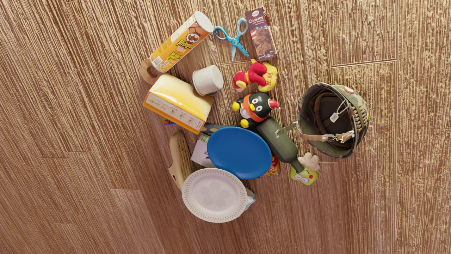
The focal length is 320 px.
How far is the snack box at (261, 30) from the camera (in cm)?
92.9
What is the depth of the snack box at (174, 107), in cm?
103.9
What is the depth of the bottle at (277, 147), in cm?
104.8
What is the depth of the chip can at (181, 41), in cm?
99.7
